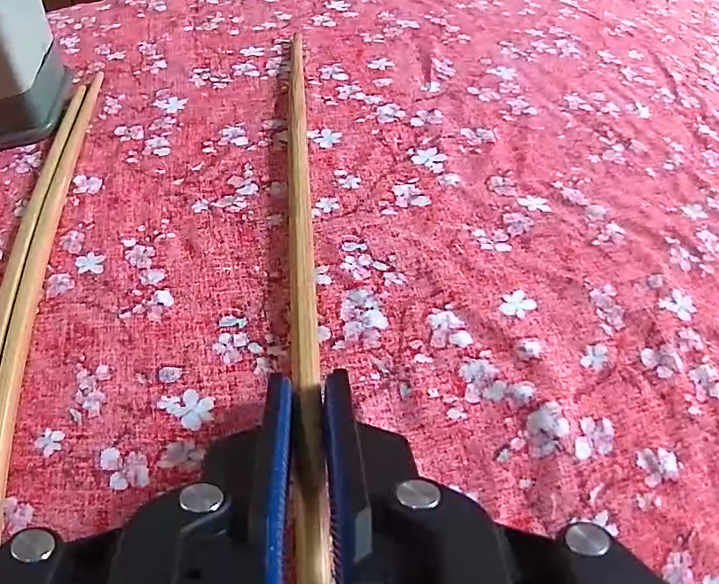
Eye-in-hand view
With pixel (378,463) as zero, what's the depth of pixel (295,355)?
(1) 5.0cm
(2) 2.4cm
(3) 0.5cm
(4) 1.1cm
1
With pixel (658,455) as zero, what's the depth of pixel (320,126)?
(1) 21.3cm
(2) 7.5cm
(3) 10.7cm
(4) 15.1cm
2
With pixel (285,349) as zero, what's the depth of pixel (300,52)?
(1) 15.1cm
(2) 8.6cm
2
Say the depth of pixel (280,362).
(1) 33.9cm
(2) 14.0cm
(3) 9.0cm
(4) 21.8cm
2
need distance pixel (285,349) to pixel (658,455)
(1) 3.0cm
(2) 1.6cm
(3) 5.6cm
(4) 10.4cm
4
